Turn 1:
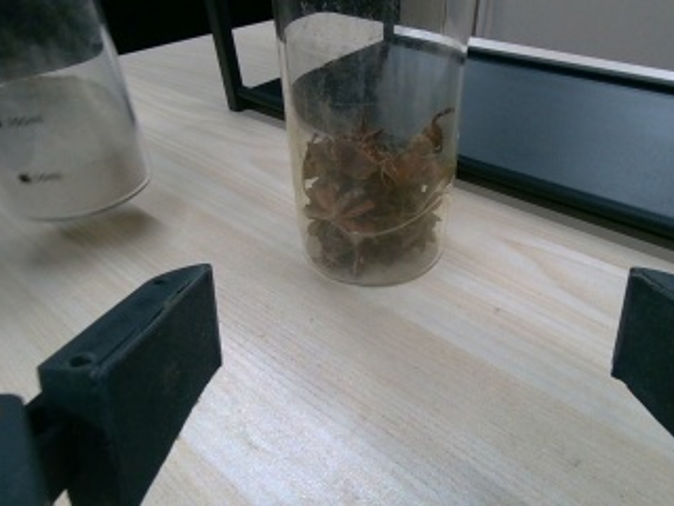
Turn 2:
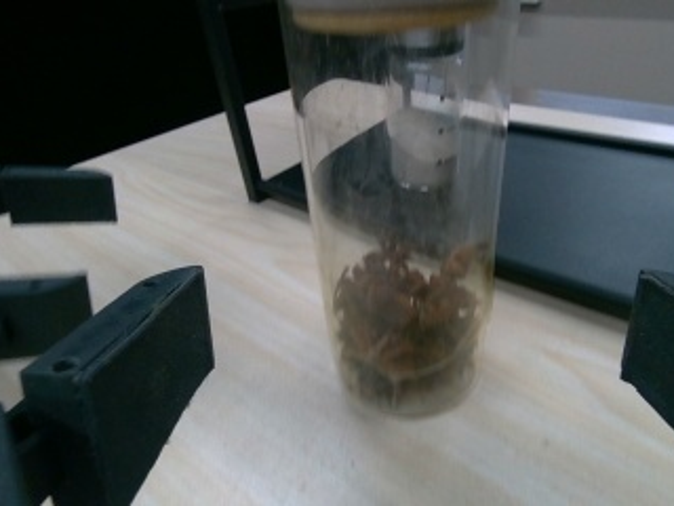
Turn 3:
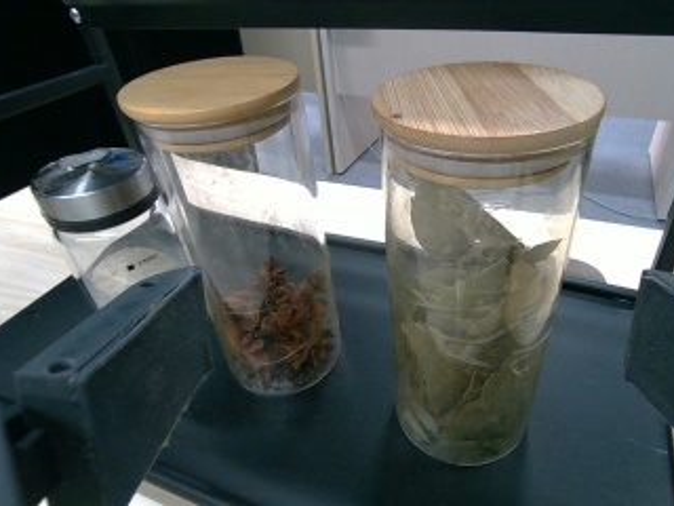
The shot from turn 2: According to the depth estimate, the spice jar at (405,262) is 146 mm from the camera.
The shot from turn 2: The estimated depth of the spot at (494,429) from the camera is 169 mm.
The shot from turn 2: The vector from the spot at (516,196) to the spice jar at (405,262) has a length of 184 mm.
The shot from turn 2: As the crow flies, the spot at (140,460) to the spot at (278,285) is 188 mm.
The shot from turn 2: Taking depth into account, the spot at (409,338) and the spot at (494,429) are 51 mm apart.
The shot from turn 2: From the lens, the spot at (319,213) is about 149 mm away.
